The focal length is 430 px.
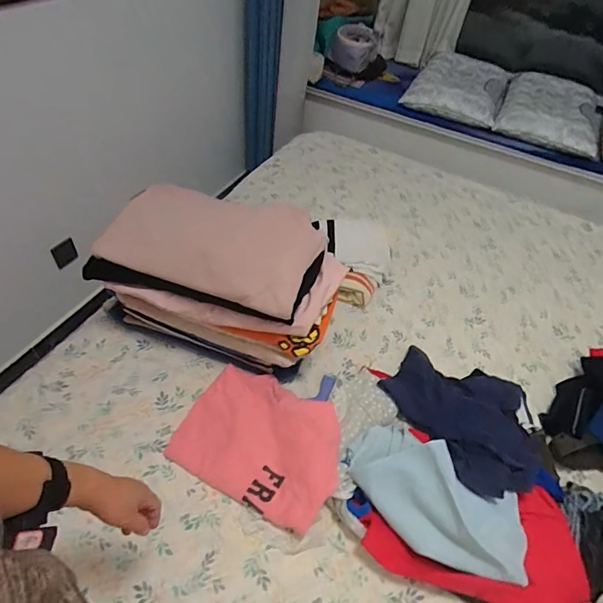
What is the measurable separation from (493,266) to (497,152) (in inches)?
27.23

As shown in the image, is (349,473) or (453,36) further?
(453,36)

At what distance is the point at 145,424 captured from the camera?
97.4 cm

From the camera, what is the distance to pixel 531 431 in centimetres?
96.2

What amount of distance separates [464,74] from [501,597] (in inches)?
83.26

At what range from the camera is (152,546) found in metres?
0.817

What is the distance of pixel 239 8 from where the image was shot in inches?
65.89

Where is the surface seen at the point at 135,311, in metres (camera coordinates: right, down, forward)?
(-0.418, 0.025, 1.081)

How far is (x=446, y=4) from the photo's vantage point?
6.835ft

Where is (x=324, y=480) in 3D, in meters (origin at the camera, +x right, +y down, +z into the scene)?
(0.047, 0.360, 0.868)

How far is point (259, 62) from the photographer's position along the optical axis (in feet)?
6.602

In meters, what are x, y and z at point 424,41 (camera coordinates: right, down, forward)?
(0.626, -1.320, 2.182)

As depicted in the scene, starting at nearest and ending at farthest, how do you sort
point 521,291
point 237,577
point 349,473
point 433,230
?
point 237,577, point 349,473, point 521,291, point 433,230

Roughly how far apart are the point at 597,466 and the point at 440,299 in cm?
55.6

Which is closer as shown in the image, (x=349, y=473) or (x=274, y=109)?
(x=349, y=473)

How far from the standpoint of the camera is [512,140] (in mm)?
1783

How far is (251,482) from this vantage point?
88.5 cm

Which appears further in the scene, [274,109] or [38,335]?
[274,109]

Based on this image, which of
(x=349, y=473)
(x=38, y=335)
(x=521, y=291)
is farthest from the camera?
(x=38, y=335)

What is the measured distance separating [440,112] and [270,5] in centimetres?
79.5

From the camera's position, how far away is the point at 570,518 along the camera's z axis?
0.852 metres

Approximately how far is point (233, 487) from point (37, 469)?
0.480 metres

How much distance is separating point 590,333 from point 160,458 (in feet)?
4.053
